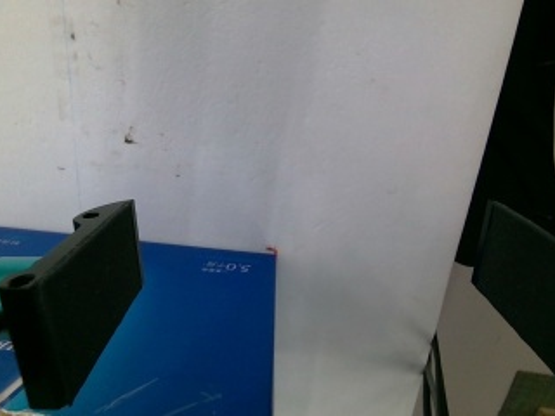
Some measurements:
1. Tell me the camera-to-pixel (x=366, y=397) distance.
349 millimeters
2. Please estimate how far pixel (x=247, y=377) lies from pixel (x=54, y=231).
211 millimeters
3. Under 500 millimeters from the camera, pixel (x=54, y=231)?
yep
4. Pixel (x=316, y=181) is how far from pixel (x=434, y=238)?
105 millimeters
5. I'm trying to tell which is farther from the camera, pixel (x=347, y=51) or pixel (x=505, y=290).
pixel (x=347, y=51)
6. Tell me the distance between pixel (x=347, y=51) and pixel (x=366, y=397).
300 millimeters
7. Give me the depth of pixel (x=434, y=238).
296 millimeters
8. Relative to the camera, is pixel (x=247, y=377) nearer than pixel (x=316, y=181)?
yep
